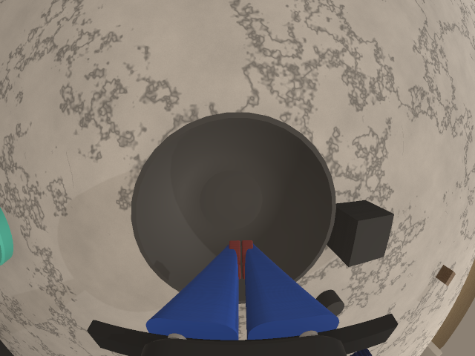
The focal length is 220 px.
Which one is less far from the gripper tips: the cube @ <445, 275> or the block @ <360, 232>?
The block
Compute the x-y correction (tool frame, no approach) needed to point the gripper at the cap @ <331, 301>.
4 in to the right, 4 in down
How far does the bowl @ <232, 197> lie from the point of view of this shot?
About 6 in
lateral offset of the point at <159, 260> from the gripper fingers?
2 in to the left
